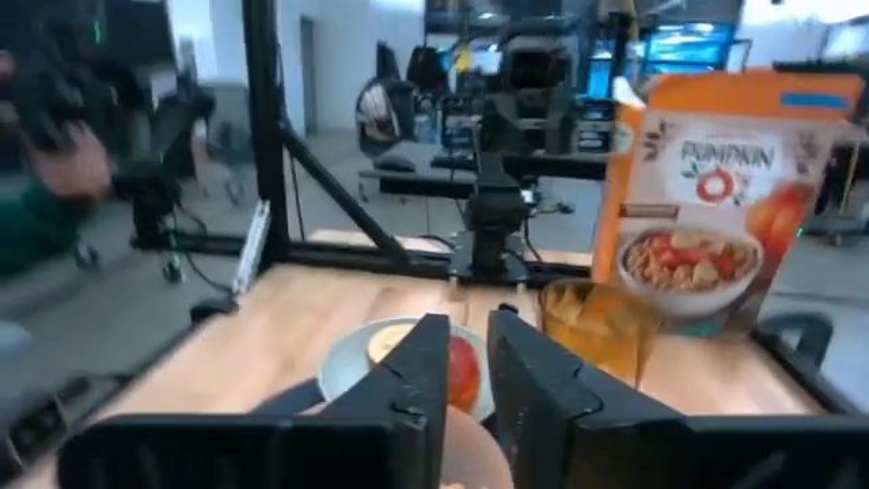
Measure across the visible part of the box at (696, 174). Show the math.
Actual size ≈ 23.1 cm
Edge pixels: (616, 140), (802, 220)
Size in pixels = sqrt((802 - 616)^2 + (220 - 140)^2) = 202 px
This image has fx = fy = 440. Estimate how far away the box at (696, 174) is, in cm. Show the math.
Depth = focal length * actual size / size in pixels = 440 * 23.1 / 202 = 50.3 cm
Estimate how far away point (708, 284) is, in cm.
55.1
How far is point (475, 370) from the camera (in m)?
0.371
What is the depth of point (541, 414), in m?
0.069
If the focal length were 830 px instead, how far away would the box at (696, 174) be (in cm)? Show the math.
Depth = focal length * actual size / size in pixels = 830 * 23.1 / 202 = 94.9 cm
